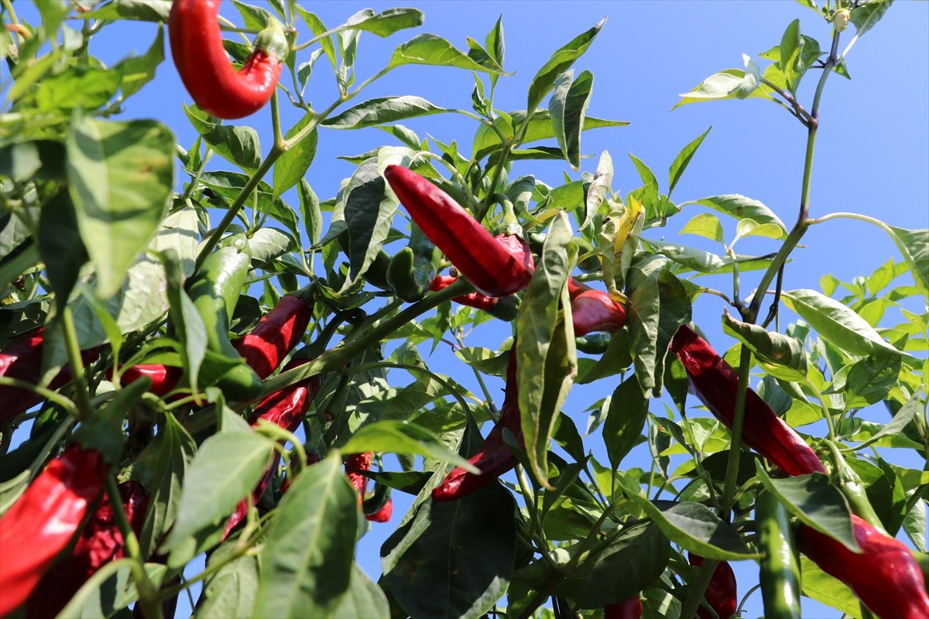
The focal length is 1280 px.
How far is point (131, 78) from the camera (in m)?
0.535
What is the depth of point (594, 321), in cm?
67.0
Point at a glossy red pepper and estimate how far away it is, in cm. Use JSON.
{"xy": [282, 417], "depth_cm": 73.4}
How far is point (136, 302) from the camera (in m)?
0.592
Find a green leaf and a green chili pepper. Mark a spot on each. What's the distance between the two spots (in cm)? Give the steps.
Green leaf: pixel (545, 346), depth ≈ 58.4 cm
Green chili pepper: pixel (221, 307), depth ≈ 66.6 cm
Gap in the image plane ≈ 16.4 cm
Depth gap = 66.6 − 58.4 = 8.2 cm
Straight-line distance = √(gap in the image plane² + depth gap²) = √(16.4² + 8.2²) = 18.3 cm
